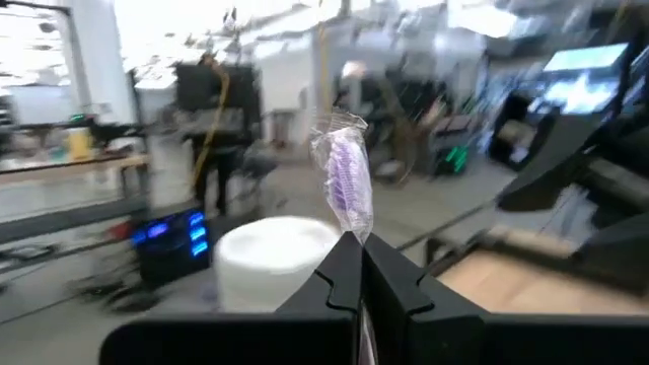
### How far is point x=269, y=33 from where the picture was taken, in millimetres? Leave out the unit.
5180

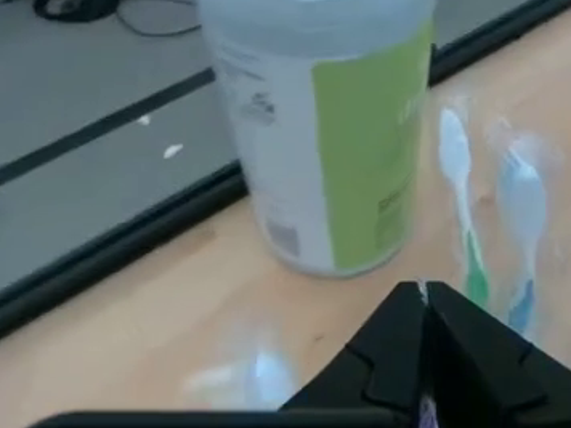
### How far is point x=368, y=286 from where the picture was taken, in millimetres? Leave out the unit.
342

